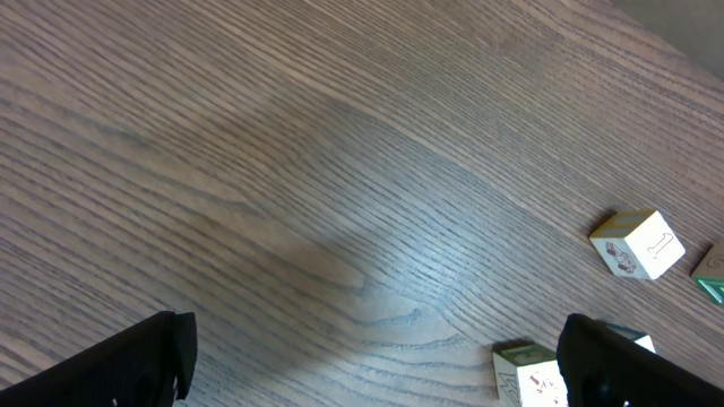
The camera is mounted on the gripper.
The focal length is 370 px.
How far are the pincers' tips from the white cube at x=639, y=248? 20.0cm
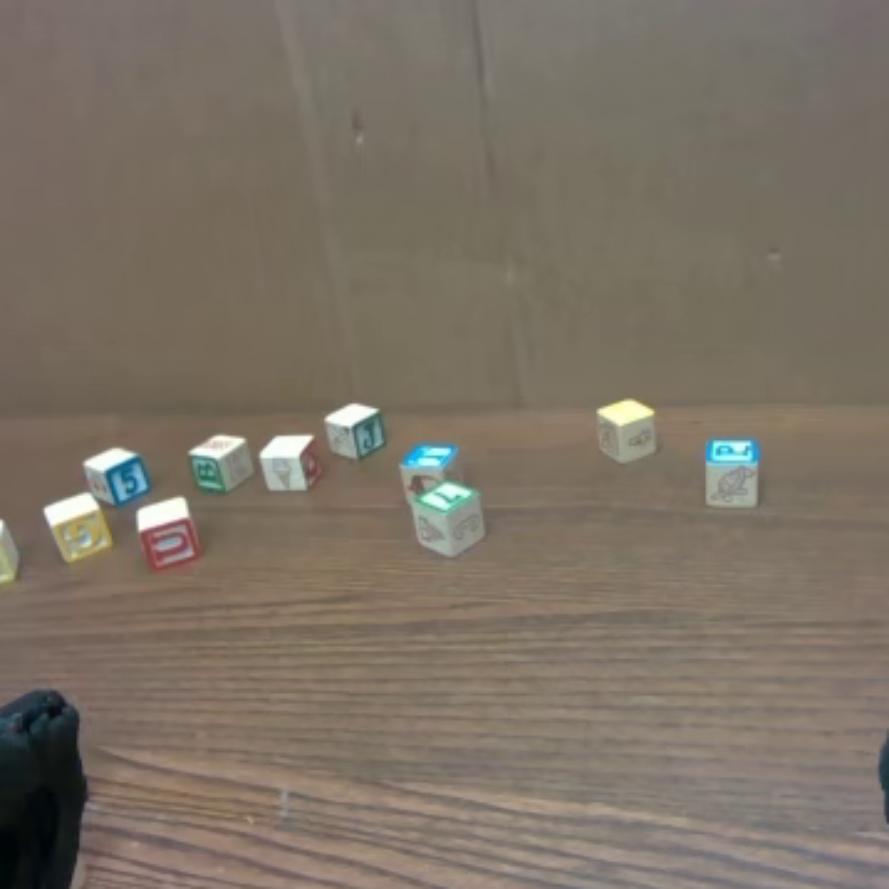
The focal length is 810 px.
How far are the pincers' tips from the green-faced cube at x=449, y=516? 36.6cm
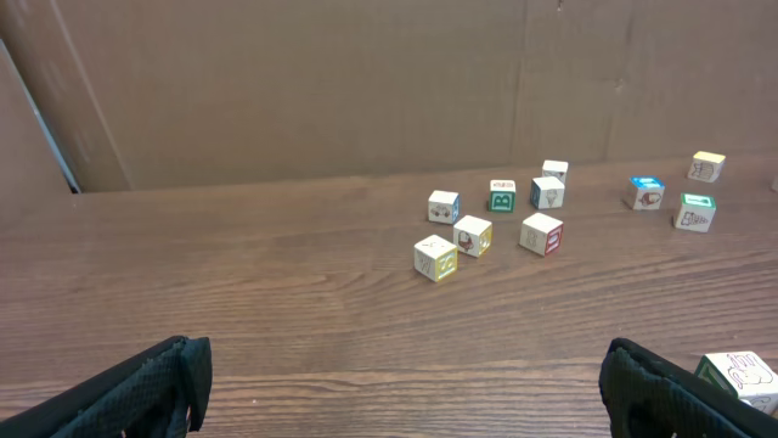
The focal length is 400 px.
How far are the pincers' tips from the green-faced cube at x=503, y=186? 42.7cm
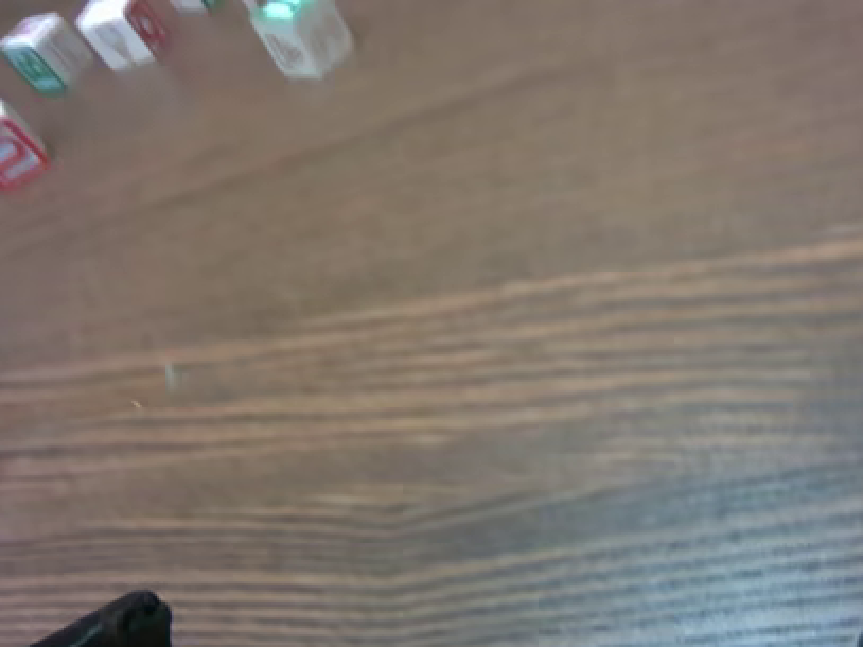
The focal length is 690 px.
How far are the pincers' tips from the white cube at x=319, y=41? 31.9cm
